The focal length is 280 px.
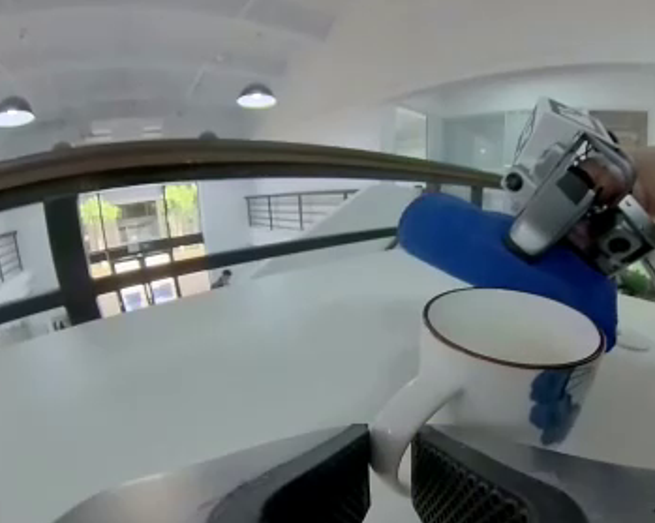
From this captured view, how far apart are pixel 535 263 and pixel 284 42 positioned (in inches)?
233.94

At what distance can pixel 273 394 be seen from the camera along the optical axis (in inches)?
8.63

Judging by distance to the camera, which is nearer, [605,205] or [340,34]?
[605,205]

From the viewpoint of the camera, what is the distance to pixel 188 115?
598.0cm

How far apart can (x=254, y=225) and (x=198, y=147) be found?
8.047 meters

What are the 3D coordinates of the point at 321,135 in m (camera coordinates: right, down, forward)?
(-0.152, -2.328, 5.140)

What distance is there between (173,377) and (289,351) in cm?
11.6

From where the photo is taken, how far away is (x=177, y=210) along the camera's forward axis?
7379mm

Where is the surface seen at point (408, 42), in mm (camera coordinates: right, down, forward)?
(941, -2972, 3232)

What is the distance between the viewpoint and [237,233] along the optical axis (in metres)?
8.121

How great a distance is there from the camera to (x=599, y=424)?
0.436 ft

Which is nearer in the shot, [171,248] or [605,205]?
[605,205]

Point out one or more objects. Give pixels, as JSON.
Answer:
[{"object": "railing", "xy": [59, 177]}, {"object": "mug", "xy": [511, 360]}]

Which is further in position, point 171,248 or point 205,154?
point 171,248

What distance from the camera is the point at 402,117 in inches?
184.76

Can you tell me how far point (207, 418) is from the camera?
0.194m

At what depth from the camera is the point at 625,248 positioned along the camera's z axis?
149mm

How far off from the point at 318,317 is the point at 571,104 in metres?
5.174
